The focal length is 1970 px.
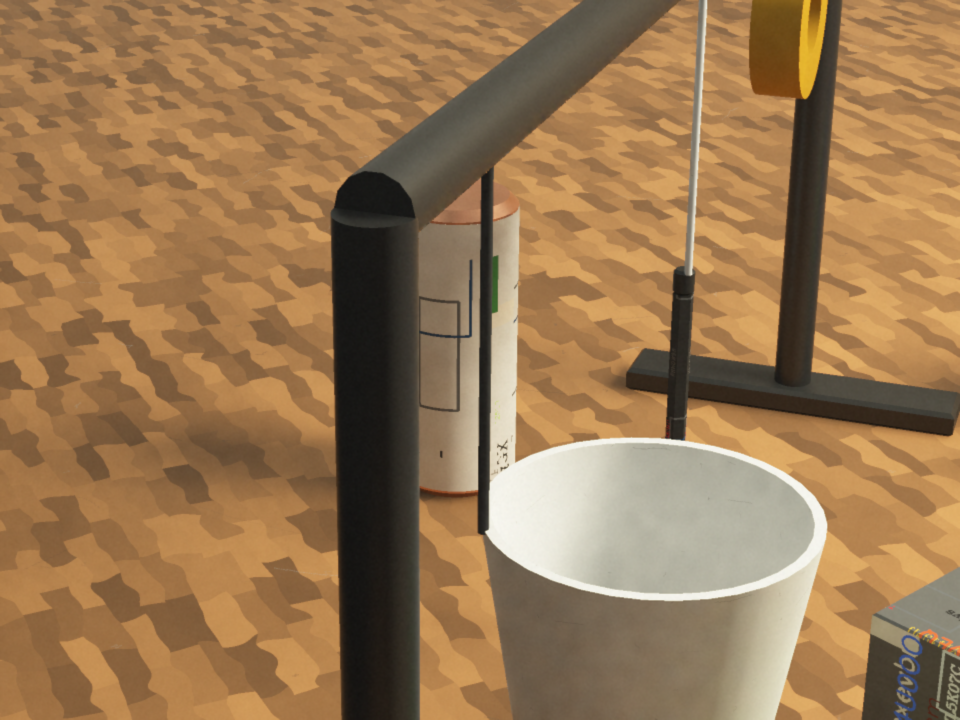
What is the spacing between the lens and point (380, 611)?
0.423 metres

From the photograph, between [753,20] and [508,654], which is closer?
[508,654]

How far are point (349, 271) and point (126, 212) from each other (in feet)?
2.792

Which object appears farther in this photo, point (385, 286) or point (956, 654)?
point (956, 654)

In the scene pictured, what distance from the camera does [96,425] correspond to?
937 millimetres

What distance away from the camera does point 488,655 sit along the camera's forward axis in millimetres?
753

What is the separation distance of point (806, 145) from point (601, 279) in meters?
0.233

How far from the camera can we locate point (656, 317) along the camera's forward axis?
1.069 m

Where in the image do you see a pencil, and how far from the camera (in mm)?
[679, 354], 705 mm

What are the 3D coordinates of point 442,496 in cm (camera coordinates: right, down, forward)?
(-1.7, 6.0, 87.3)

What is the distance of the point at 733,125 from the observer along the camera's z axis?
140.3 centimetres

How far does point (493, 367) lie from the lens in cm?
84.9

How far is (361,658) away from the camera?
428 mm

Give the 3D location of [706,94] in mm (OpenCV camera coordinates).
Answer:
(170, -199, 1477)

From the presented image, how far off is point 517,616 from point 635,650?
0.034 m

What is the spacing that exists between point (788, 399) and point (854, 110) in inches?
21.38

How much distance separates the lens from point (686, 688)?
483 mm

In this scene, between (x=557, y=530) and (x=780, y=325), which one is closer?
(x=557, y=530)
